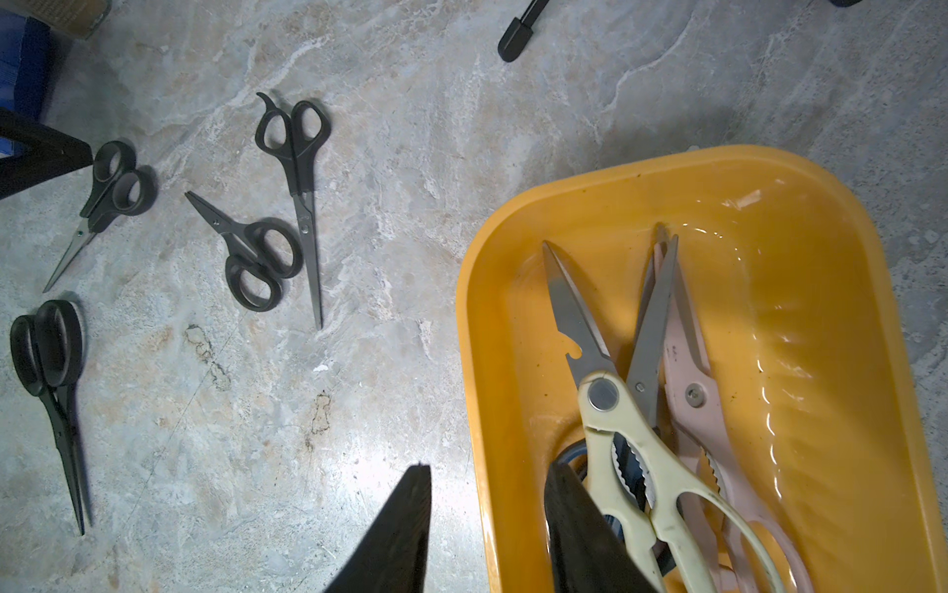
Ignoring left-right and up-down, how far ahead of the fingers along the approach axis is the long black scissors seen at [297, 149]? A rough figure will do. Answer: About 20 centimeters
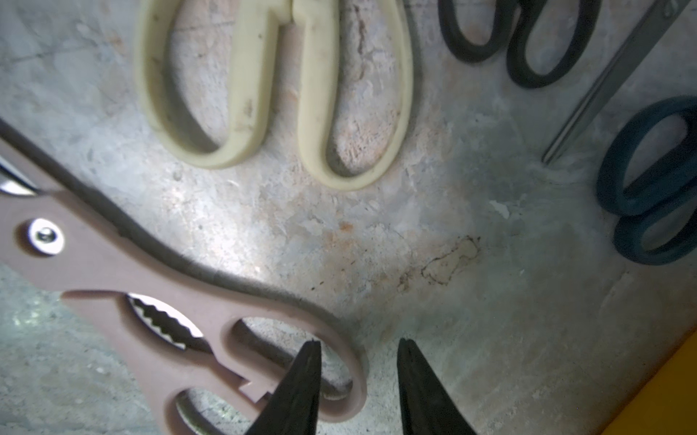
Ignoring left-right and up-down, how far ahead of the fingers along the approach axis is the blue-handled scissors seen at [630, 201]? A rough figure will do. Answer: About 4 centimeters
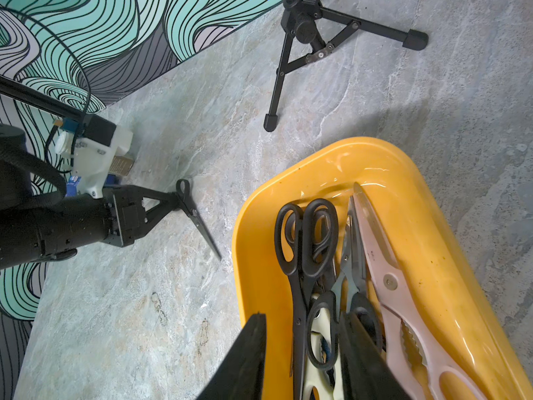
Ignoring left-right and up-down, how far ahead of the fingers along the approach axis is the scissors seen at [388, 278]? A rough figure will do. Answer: About 7 centimeters
